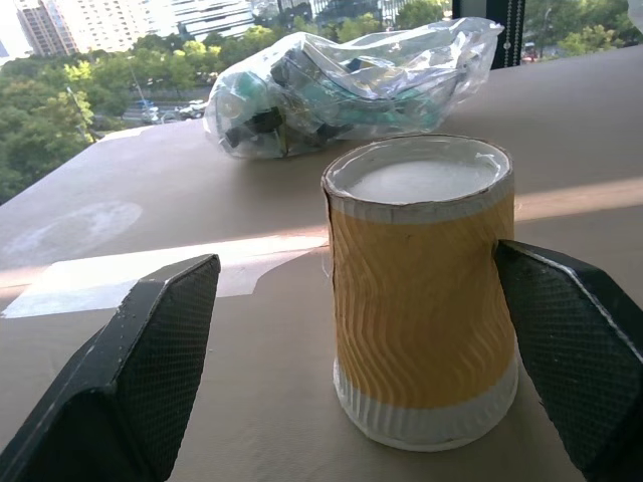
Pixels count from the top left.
Tell me the distance from the viewpoint to the lone upturned corrugated paper cup at pixel (422, 291). Answer in centimeters. Roughly is fine. -> approximately 11 cm
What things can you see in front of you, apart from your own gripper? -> An upside-down paper cup, a clear plastic bag with items inside, trees and buildings outside
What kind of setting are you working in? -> A flat tabletop beside a window
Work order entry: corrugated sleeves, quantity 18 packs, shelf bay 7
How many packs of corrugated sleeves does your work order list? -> 18 packs
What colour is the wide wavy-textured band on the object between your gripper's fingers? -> Orange-yellow
